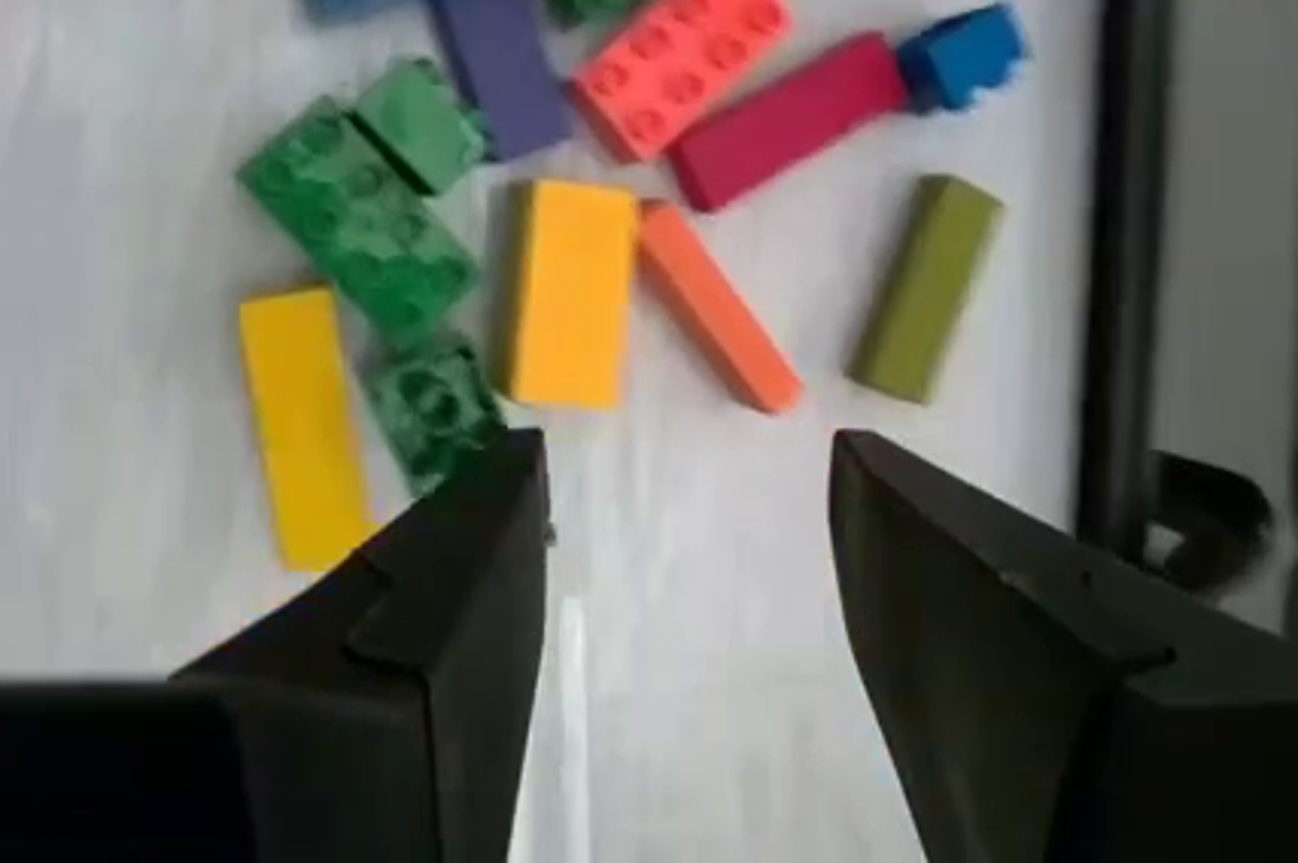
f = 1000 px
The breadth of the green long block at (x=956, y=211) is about 2.5cm.
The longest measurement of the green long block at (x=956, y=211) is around 7.2cm.
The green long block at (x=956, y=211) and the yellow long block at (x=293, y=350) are 20.9cm apart.
